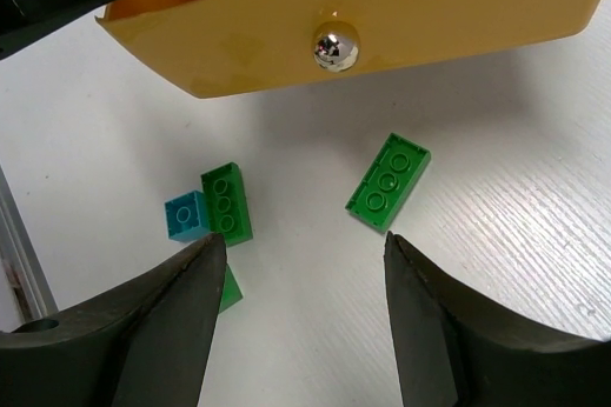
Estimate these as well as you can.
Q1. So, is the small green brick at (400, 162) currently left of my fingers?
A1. no

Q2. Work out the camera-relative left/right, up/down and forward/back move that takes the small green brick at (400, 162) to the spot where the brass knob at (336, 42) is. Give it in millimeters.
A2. left by 49 / up by 46 / back by 119

